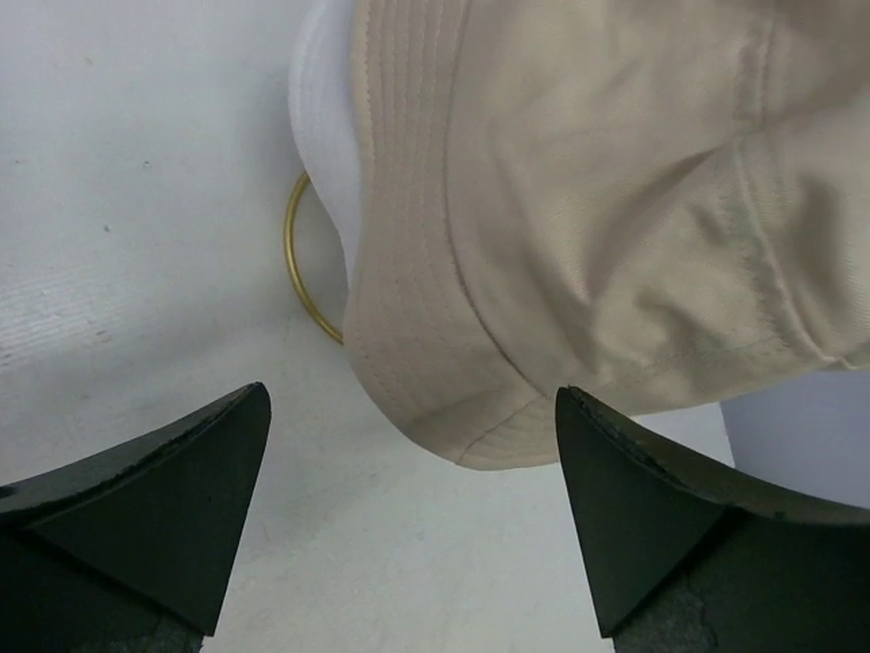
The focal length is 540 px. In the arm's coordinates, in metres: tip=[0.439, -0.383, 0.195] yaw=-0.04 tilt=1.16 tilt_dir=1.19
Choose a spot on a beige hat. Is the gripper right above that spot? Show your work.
Beige hat: pixel (617, 189)
Spot straight below the gripper: (235, 402)
Error right in the image ≈ 0.035 m
Error up in the image ≈ 0.053 m
Image right, in the arm's axes = (cos(yaw), sin(yaw)) = (cos(-0.04), sin(-0.04)) = (0.999, -0.040)
Image up, in the arm's axes = (-sin(yaw), cos(yaw)) = (0.040, 0.999)
Move = error right · image right + error up · image up = 0.035 · (0.999, -0.040) + 0.053 · (0.040, 0.999) = (0.037, 0.052) m
Target = tip + move = (0.439, -0.383) + (0.037, 0.052) = (0.476, -0.331) m
Distance to move = √(0.037² + 0.052²) = 0.064 m
Lined up (within 0.02 m)? 0.064 ≥ 0.02, so no
